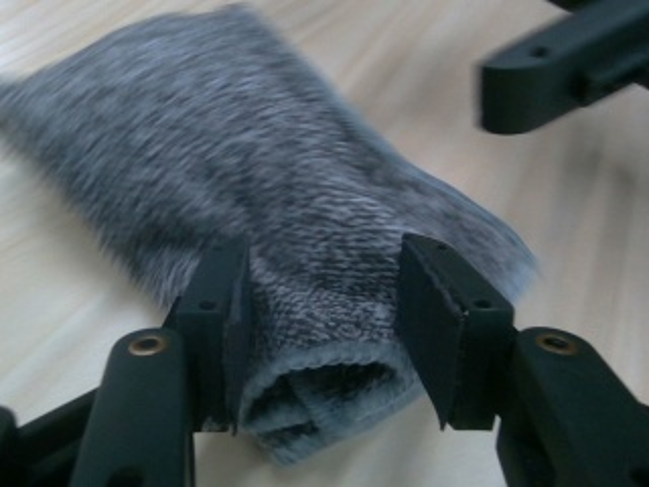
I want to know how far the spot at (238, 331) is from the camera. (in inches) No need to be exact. The camera is 3 inches from the spot at (238, 331).
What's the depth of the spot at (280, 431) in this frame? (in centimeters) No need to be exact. Maybe 9 centimeters.
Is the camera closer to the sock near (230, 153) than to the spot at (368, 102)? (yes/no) yes
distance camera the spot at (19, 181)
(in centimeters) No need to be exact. It's about 13 centimeters away.
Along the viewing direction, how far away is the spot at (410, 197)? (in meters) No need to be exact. About 0.11 meters.
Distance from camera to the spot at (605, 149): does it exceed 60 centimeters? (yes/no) no
